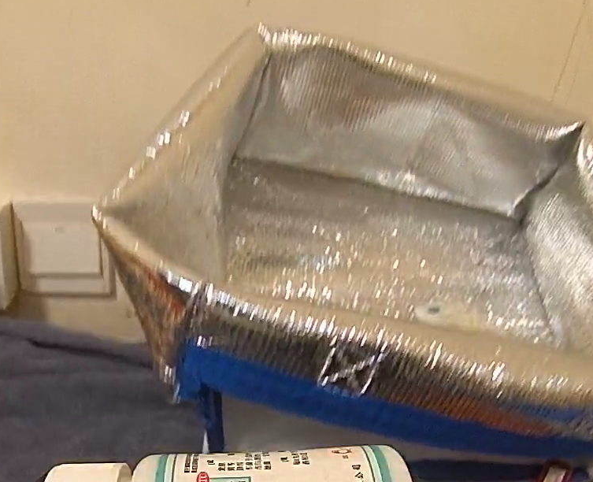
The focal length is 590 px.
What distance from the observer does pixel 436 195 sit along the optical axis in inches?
17.92

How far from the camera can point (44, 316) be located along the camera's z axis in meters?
0.465

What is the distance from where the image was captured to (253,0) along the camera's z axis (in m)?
0.417

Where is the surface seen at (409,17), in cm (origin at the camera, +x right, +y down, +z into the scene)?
(9.0, -17.5, 43.3)

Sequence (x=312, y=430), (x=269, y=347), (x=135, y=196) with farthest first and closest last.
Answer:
(x=312, y=430) > (x=135, y=196) > (x=269, y=347)

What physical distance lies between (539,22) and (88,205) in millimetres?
398

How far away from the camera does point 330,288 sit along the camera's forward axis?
1.331ft

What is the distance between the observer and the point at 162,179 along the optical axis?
275 mm

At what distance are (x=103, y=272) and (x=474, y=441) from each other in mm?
333

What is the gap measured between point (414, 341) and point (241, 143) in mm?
241

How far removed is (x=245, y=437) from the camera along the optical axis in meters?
0.279

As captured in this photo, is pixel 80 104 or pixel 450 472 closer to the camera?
pixel 450 472

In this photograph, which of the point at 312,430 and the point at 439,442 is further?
the point at 312,430

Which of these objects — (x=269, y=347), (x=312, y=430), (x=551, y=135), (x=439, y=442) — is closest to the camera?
(x=269, y=347)

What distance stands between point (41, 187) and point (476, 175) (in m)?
0.341

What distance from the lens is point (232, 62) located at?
0.330 metres

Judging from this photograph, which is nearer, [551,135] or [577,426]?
[577,426]

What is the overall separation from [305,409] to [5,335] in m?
0.267

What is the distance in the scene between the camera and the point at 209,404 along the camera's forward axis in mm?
247

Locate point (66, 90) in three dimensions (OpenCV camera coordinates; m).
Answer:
(-0.172, -0.121, 0.421)

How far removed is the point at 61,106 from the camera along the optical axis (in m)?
0.425

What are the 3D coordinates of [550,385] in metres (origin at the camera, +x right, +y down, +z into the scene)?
(0.111, 0.058, 0.233)

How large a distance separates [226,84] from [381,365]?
0.184 meters
